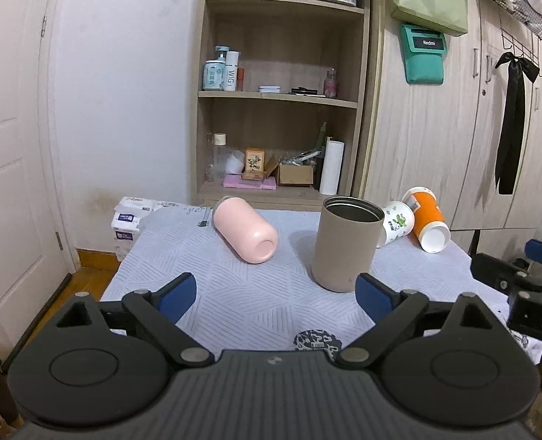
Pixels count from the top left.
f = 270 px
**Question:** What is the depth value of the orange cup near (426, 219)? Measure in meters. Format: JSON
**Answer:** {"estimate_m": 0.44}

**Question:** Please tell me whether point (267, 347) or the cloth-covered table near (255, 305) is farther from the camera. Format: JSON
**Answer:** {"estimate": "cloth-covered table near (255, 305)"}

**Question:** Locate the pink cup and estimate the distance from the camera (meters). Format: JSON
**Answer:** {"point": [246, 230], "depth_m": 0.36}

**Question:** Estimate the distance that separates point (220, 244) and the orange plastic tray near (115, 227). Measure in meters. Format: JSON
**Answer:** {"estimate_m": null}

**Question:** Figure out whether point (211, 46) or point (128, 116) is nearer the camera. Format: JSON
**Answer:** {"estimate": "point (211, 46)"}

